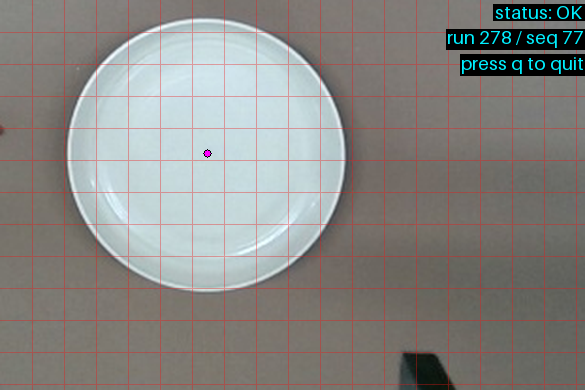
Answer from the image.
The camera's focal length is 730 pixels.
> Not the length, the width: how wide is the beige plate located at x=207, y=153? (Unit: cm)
about 19.9 centimeters
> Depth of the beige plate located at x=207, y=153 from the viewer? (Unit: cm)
about 53.8 centimeters
